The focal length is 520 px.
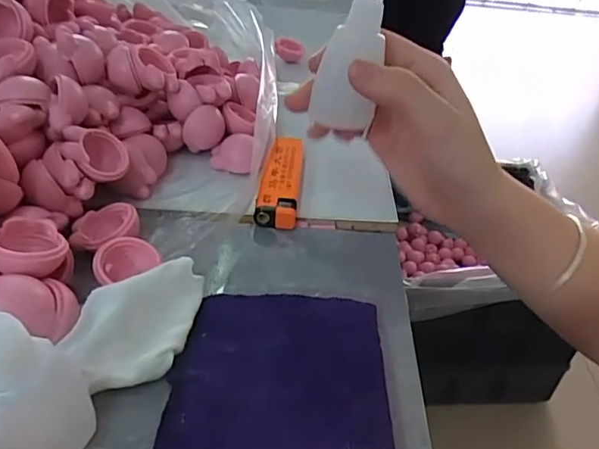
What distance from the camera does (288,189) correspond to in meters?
0.301

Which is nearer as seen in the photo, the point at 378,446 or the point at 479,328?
the point at 378,446

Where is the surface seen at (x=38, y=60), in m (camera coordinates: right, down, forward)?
(-0.141, -0.089, 0.286)

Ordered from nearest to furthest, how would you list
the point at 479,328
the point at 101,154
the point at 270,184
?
1. the point at 101,154
2. the point at 270,184
3. the point at 479,328

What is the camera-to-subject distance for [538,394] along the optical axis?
106.6cm

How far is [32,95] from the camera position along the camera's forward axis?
0.255m

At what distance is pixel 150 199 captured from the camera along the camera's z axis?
0.302 meters

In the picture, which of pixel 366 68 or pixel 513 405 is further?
pixel 513 405

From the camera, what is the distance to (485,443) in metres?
1.060

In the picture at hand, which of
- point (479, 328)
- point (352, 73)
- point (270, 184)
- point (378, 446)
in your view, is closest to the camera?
point (378, 446)

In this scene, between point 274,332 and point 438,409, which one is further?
point 438,409

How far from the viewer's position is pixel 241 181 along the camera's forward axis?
32.1 centimetres

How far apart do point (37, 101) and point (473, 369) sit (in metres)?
0.969

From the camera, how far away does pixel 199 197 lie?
0.310 metres

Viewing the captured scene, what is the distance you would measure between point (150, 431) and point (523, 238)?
221 millimetres

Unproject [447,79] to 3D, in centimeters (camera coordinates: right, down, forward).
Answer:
(7.8, -7.7, 26.7)

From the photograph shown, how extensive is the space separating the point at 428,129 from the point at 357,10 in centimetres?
6.8

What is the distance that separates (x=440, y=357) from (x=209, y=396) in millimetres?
884

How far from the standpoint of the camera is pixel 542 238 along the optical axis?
298 millimetres

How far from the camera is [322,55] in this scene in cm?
25.7

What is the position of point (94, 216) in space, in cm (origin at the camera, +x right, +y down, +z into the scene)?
(-10.3, -0.4, 26.7)

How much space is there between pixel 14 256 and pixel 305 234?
14.2cm

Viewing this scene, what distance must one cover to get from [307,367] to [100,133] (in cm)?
16.3
